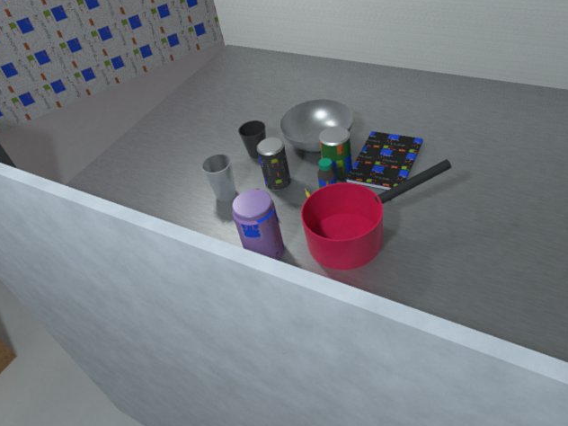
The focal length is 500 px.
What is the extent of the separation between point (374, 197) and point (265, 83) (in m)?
0.737

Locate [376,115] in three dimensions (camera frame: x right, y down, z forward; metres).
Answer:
(0.261, -0.276, 1.418)

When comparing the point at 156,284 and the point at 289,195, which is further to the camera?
the point at 289,195

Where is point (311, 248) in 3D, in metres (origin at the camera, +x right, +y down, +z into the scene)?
(0.058, 0.075, 1.064)

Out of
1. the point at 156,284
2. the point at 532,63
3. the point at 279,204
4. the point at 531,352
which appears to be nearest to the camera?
the point at 531,352

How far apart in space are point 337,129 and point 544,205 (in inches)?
19.30

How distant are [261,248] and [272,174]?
0.778 ft

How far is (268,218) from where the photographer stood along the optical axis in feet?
3.303

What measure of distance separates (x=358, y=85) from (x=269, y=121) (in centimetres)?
30.4

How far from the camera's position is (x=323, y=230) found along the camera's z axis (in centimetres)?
113.5

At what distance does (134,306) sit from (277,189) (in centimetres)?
49.4

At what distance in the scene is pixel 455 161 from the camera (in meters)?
1.234

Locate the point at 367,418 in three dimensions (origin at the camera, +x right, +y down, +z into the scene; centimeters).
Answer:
(11.6, 28.5, 69.7)

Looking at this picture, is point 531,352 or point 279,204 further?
point 279,204

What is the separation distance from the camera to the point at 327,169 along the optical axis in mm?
1155

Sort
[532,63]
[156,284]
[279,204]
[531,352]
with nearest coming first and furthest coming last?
[531,352]
[156,284]
[279,204]
[532,63]

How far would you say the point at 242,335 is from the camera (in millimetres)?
721

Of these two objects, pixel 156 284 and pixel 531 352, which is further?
pixel 156 284

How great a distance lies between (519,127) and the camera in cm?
128.7

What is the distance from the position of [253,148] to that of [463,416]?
920 mm

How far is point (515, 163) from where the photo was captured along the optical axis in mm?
1197

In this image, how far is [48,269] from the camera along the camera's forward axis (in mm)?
1012

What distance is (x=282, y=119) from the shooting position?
137.0 centimetres
